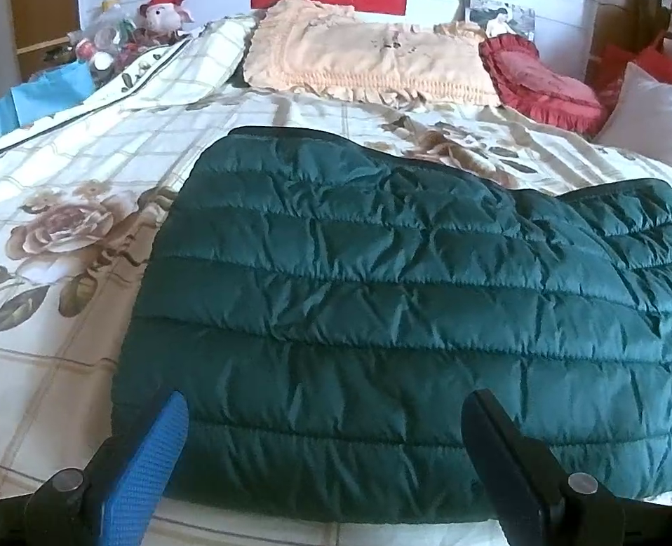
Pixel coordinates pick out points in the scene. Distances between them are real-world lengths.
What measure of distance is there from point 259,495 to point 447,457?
86mm

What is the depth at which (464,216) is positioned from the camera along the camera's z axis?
25.5cm

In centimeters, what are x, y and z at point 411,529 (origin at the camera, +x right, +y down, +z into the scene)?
(4.1, 13.6, 19.9)

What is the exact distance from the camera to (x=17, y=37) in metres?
1.15

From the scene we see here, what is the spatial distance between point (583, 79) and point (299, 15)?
974mm

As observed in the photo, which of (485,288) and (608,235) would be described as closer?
(485,288)

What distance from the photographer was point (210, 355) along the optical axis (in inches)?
7.54

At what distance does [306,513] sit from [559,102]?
112.3cm

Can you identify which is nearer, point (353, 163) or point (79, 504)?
point (79, 504)

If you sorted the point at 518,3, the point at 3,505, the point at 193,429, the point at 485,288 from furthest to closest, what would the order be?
the point at 518,3
the point at 485,288
the point at 193,429
the point at 3,505

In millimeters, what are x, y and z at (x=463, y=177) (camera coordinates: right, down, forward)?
(94, -71, 306)

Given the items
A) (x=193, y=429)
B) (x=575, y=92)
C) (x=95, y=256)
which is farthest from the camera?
(x=575, y=92)

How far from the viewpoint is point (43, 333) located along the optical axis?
0.29m

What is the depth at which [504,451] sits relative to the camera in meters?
0.08

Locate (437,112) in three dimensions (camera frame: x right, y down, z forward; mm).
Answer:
(246, -389, 975)

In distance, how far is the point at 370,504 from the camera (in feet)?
0.57

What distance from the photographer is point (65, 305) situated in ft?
1.05

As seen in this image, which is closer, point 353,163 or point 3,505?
point 3,505

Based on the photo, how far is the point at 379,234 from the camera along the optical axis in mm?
241

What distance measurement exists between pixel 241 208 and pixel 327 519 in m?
0.18

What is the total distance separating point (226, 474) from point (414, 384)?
94 millimetres

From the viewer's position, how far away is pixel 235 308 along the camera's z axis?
21.0 centimetres

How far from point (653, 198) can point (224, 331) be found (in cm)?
36.5
